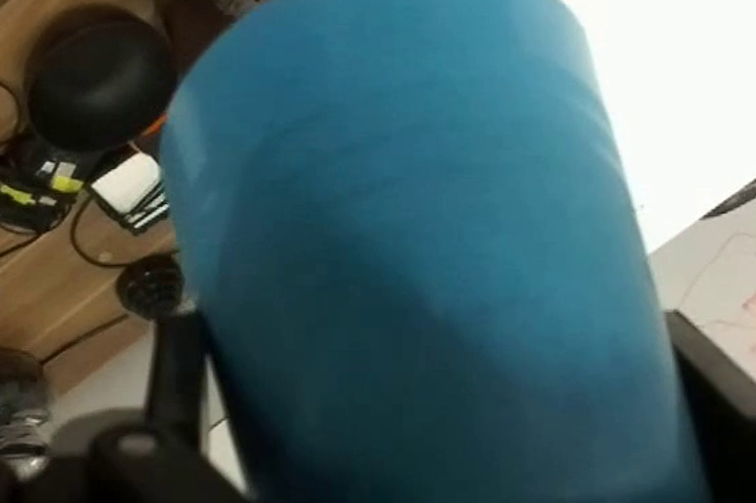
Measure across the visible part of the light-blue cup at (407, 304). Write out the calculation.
Physical size ≈ 6.4 cm
Opposite edges: (216, 357), (641, 240)
Apparent size = sqrt((641 - 216)^2 + (357 - 240)^2) = 441 px
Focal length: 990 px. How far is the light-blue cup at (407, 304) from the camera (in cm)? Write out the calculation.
Depth = focal length * physical size / apparent size = 990 * 6.4 / 441 = 14.4 cm
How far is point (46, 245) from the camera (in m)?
1.110
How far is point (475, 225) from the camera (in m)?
0.131
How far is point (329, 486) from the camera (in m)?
0.129
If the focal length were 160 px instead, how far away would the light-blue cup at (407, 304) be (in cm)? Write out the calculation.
Depth = focal length * physical size / apparent size = 160 * 6.4 / 441 = 2.3 cm
